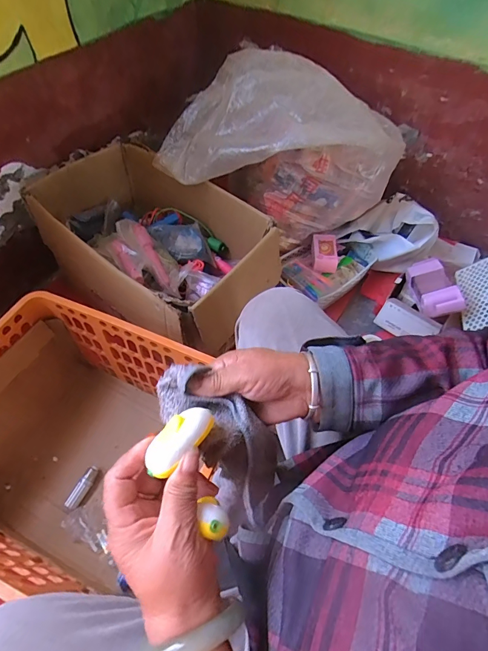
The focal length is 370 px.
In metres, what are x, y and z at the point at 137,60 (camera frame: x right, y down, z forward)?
(-0.331, -0.820, 1.125)

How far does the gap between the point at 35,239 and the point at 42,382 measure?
42.5 cm

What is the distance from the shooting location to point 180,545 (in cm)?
23.7

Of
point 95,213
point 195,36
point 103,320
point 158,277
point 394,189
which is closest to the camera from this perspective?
point 103,320

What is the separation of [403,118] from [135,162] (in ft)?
2.56

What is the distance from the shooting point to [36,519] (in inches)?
28.96

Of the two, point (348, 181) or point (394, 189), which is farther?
point (394, 189)

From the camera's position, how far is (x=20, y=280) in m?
1.07

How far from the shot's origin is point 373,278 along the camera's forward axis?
1.15m

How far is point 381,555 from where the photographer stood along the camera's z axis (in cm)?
20.3

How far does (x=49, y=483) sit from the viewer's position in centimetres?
78.9

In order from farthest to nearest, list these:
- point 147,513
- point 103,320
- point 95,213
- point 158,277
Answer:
point 95,213
point 158,277
point 103,320
point 147,513

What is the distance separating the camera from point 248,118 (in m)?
0.86

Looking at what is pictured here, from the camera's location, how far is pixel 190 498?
0.845 ft

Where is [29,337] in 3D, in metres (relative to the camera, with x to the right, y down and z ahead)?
(-0.426, 0.024, 0.732)

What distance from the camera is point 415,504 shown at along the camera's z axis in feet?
0.71

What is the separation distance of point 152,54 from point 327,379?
1316mm

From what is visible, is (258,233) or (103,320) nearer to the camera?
(103,320)

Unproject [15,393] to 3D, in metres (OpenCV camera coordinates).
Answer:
(-0.510, 0.151, 0.825)

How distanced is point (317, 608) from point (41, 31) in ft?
3.77

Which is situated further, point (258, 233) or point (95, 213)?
point (95, 213)

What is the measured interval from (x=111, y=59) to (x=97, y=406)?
958 millimetres

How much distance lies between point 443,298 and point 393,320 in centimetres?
14.3
